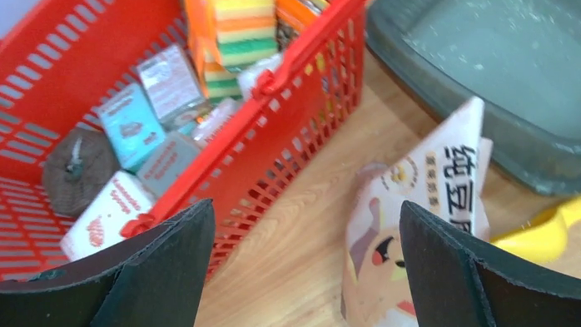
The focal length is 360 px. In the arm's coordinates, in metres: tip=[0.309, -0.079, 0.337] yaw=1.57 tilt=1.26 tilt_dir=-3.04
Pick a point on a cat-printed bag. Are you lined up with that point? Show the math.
Cat-printed bag: pixel (436, 176)
Where the gripper would land, going straight down: (371, 260)
Error right in the picture ≈ 0.067 m
Error up in the picture ≈ 0.067 m
Picture right, in the arm's axes = (cos(yaw), sin(yaw)) = (cos(1.57), sin(1.57)) = (0.001, 1.000)
Picture up, in the arm's axes = (-sin(yaw), cos(yaw)) = (-1.000, 0.001)
Move = error right · picture right + error up · picture up = 0.067 · (0.001, 1.000) + 0.067 · (-1.000, 0.001) = (-0.067, 0.067) m
Target = tip + move = (0.309, -0.079) + (-0.067, 0.067) = (0.242, -0.012) m
Distance to move = √((-0.067)² + 0.067²) = 0.095 m
Lined up (within 0.02 m)? 0.095 ≥ 0.02, so no
